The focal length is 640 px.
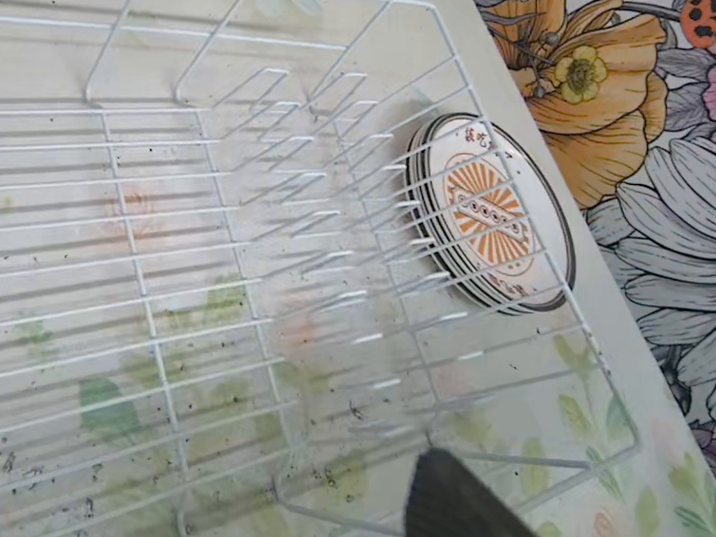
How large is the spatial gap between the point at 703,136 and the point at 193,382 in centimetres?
63.6

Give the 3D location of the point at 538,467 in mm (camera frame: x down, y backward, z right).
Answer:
(142, -637, 130)

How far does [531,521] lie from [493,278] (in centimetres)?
17.2

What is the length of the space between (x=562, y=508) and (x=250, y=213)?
0.337m

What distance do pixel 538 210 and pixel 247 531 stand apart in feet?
1.400

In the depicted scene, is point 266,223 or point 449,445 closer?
point 266,223

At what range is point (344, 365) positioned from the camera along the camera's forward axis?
524 millimetres

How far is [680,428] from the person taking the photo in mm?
804

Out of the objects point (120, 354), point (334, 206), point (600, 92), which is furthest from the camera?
point (600, 92)

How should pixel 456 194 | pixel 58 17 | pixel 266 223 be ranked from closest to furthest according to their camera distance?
pixel 58 17
pixel 266 223
pixel 456 194

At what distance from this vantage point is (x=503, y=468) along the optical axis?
1.989 ft

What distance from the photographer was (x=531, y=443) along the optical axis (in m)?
0.642

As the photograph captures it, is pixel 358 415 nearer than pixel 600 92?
Yes

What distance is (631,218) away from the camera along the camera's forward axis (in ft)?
2.892

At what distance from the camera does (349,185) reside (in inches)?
23.22

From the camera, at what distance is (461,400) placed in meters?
0.587

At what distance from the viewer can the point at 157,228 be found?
17.34 inches

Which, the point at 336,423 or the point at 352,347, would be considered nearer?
the point at 336,423

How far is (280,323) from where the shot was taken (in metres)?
0.492

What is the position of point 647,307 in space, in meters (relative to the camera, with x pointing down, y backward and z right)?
(0.028, -0.891, 0.302)

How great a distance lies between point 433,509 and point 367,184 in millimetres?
511

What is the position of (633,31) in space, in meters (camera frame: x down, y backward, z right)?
(-0.260, -0.836, 0.299)

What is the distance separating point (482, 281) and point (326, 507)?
0.227 meters
